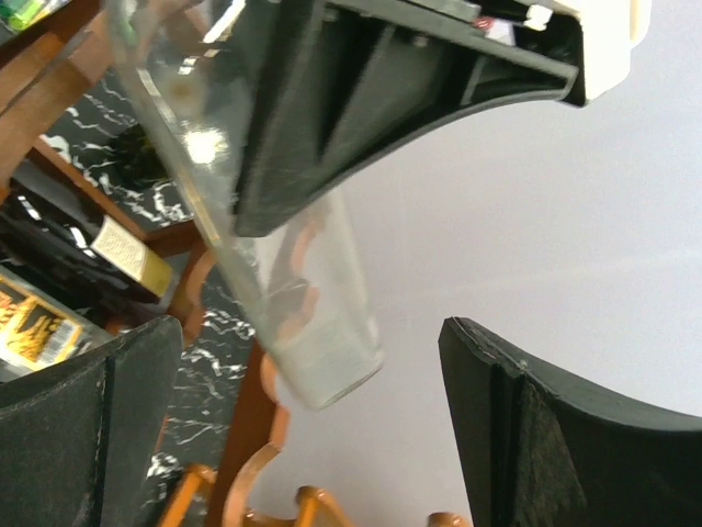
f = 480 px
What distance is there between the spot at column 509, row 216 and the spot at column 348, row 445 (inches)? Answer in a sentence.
Going straight from the spot at column 509, row 216 to the spot at column 348, row 445 covers 14.8 in.
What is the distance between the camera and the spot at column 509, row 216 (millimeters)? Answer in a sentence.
The spot at column 509, row 216 appears at a camera distance of 651 mm.
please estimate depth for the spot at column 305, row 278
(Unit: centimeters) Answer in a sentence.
The spot at column 305, row 278 lies at roughly 19.6 cm from the camera.
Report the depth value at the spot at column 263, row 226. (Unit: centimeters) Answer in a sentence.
Along the camera's viewing axis, the spot at column 263, row 226 is 16.1 cm out.
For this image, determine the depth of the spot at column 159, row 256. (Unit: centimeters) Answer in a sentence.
The spot at column 159, row 256 lies at roughly 50.1 cm from the camera.
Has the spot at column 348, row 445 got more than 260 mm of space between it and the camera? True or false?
true
